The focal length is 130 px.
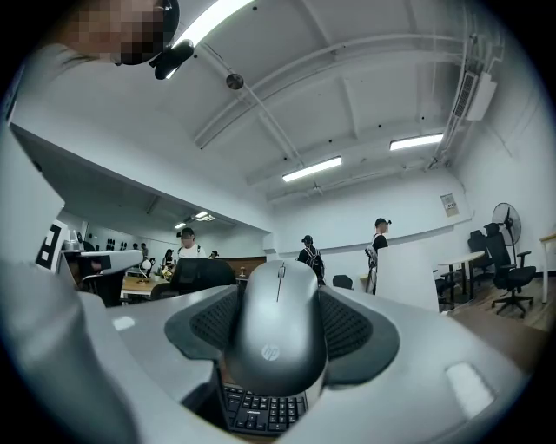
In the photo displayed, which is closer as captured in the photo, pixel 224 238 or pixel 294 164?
pixel 294 164

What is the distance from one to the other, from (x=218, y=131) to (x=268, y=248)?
3.45 meters

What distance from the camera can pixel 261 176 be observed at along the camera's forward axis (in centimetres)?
345.3

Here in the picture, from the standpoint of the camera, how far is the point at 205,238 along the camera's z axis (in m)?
6.32

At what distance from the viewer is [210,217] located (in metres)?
4.62

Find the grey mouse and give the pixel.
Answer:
(276,335)

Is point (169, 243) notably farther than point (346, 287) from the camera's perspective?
Yes

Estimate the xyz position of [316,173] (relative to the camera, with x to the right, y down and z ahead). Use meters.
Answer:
(1.052, -1.341, 3.418)

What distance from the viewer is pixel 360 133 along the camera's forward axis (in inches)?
87.90

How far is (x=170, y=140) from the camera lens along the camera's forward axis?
180.7 cm

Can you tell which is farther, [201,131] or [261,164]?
[261,164]

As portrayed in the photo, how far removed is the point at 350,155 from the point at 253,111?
7.774ft

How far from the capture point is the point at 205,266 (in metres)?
0.66

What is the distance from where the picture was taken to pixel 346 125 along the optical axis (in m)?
2.12

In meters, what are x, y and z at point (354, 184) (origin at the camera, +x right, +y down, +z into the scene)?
(2.172, -1.074, 3.400)

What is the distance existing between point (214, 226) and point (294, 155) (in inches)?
202.06

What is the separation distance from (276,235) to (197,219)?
323.2 cm

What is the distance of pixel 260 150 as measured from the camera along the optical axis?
9.115 ft
